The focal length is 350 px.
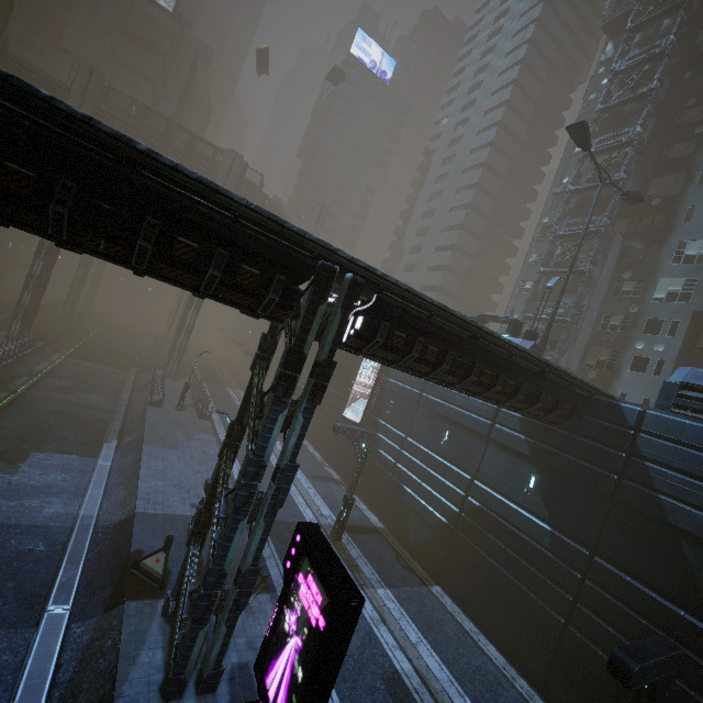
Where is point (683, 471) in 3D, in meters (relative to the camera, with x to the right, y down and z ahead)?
(11.57, 4.19, 12.24)

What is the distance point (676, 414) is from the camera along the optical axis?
517 inches

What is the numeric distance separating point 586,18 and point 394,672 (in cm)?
7962

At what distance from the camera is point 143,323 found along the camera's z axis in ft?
254

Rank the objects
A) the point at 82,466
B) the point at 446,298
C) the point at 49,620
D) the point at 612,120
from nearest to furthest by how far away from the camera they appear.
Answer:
1. the point at 49,620
2. the point at 82,466
3. the point at 612,120
4. the point at 446,298

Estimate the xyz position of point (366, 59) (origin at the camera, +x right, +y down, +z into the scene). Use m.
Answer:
(2.91, -57.20, 68.94)

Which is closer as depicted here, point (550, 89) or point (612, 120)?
point (612, 120)

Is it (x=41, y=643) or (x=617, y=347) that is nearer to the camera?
(x=41, y=643)

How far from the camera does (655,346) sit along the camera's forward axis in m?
25.8

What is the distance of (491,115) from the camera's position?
49.6 meters

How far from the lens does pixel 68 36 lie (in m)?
50.9

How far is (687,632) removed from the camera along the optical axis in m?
11.0

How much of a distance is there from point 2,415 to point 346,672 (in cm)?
2464

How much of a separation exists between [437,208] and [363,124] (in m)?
31.7

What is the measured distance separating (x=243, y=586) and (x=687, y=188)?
3890cm

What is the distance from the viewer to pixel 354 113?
69.9m

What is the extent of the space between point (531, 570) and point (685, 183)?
31.5 m

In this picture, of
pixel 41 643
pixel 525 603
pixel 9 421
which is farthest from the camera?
pixel 9 421

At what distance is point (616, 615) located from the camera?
12500mm

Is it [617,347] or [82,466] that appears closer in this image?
[82,466]

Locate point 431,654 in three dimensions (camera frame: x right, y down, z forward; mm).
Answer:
(3138, 11925, 13852)

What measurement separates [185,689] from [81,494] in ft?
39.9

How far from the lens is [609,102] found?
32.2 metres
